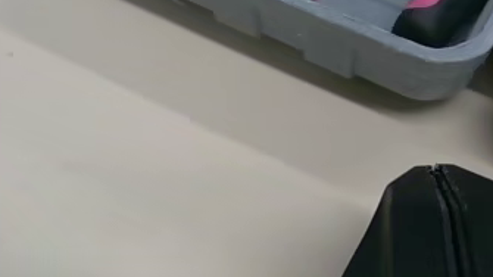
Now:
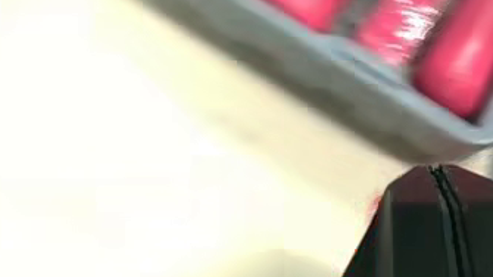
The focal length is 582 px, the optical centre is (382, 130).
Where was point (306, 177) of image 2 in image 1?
out of view
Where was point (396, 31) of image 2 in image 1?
out of view
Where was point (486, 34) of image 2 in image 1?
out of view
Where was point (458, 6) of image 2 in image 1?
out of view
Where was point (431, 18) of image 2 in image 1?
out of view
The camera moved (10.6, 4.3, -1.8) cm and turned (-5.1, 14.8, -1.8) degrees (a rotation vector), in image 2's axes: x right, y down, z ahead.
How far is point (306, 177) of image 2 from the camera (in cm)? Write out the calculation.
Same point in image 1: out of view, so can't triangulate
Depth ~ 14.3 cm
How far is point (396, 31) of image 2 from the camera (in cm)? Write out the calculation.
Same point in image 1: out of view, so can't triangulate
Depth ~ 17.2 cm
